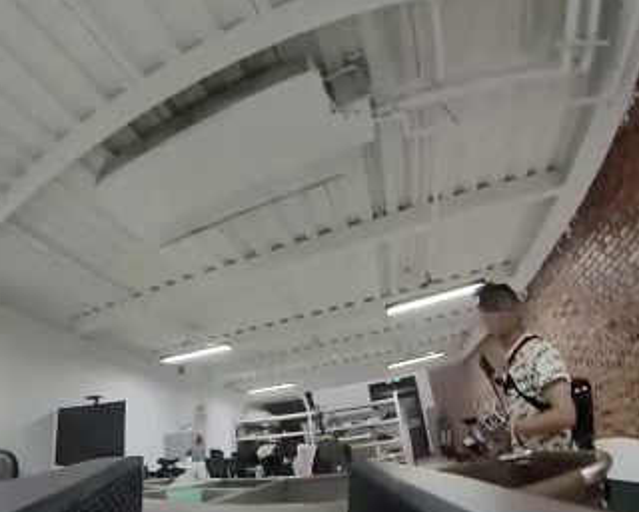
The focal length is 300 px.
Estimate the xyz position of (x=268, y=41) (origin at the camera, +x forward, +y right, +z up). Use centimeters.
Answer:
(130.7, -19.1, 102.5)

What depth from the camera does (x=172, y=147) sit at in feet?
4.77

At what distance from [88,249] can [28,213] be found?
65.7 centimetres

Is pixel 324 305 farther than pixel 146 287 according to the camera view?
Yes

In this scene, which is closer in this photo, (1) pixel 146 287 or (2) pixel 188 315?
(1) pixel 146 287

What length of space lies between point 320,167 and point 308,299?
248.6 cm

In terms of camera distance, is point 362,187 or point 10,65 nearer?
point 10,65

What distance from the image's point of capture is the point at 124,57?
126.4 centimetres

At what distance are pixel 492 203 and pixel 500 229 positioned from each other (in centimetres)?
86.2

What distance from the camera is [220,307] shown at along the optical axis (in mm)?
3774

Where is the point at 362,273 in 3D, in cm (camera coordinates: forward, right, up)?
(376.3, 52.7, -20.1)

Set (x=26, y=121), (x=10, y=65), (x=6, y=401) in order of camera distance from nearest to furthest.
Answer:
(x=10, y=65), (x=26, y=121), (x=6, y=401)

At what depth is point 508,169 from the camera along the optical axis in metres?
2.70

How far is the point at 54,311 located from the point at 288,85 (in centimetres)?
390.9

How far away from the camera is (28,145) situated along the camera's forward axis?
136.8 centimetres

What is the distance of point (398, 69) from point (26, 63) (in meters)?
2.09

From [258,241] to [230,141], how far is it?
136.4 centimetres

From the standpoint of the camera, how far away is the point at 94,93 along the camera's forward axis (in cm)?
133.7

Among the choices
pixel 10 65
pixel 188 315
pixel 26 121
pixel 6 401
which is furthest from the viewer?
pixel 188 315

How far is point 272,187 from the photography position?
1.91 m

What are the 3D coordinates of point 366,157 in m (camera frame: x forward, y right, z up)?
(2.286, 0.358, 0.732)

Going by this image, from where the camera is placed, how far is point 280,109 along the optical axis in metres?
1.46

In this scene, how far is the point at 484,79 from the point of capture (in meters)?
1.61
